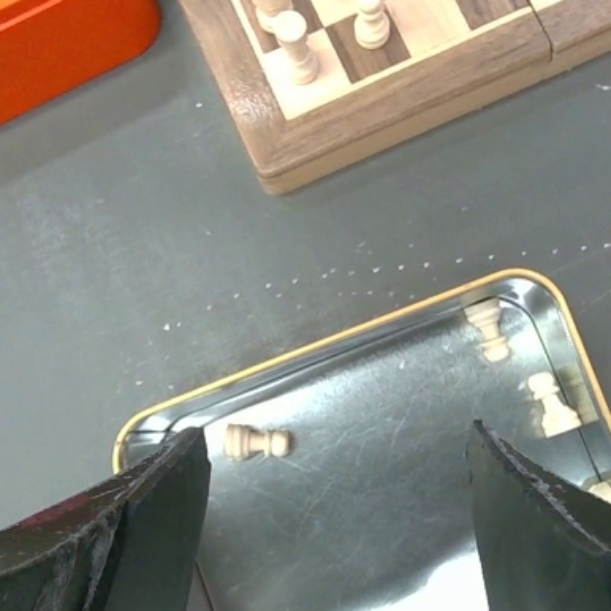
If you compare the metal tray located at (339, 570) and the pale pawn located at (371, 21), the one nearest the gripper jaws is the metal tray.
The gripper's remaining advance to be level with the orange tray located at (22, 37) is 7.8 in.
The left/right gap between the gripper fingers and the board located at (475, 37) measures 2.3 in to the right.
Moving straight along its axis, the tool tip reaches the level of the board located at (475, 37) after 8.2 in.
For the fingers to line up with the orange tray located at (22, 37), the hand should shift 5.5 in to the left.
